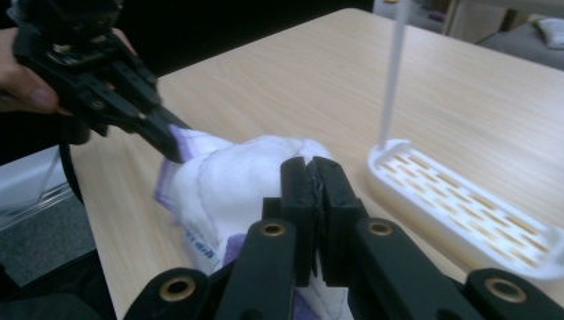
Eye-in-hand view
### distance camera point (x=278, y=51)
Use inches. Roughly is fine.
Around 20 in.

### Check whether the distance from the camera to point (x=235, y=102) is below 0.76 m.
Yes.

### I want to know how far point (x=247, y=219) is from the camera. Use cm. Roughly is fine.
14 cm or so.

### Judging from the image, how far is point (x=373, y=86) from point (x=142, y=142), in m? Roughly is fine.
Close to 0.32 m.

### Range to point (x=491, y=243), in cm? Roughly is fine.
Its depth is about 23 cm.

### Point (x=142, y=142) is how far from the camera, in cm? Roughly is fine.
37 cm or so.

